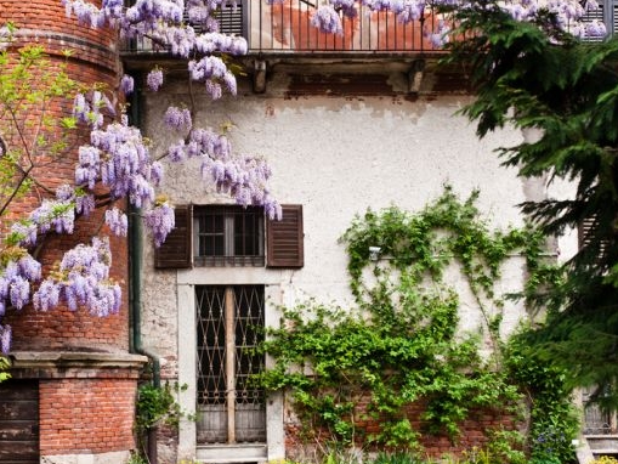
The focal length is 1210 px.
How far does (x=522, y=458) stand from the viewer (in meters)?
14.3

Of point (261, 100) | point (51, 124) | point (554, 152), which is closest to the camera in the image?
point (554, 152)

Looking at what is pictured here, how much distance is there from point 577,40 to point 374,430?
7306mm

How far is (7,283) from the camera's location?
1218 centimetres

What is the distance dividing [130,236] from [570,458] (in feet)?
19.1

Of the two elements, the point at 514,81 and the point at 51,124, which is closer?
the point at 514,81

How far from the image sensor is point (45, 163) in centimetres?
1298

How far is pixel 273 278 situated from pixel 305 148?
1.65m

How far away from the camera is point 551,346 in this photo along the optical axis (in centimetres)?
742

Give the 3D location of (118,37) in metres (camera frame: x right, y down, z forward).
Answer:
(-2.25, -2.30, 14.12)

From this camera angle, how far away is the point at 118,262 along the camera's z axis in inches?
542

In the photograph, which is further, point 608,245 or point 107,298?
point 107,298

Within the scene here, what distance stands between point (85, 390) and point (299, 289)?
9.87 ft

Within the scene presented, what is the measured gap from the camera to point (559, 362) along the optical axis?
7.30 m

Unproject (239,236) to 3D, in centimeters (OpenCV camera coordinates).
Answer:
(-85, 5, 1478)

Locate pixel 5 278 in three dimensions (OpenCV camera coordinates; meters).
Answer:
(-3.08, 0.47, 12.16)

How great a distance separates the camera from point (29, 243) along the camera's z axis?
12.5m

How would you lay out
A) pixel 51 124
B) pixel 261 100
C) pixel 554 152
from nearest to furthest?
pixel 554 152
pixel 51 124
pixel 261 100

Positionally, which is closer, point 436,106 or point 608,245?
point 608,245

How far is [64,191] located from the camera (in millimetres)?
12754

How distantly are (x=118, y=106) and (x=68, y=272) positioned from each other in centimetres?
235

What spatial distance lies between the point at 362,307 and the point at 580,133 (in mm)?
7288

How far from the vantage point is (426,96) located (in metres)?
15.0
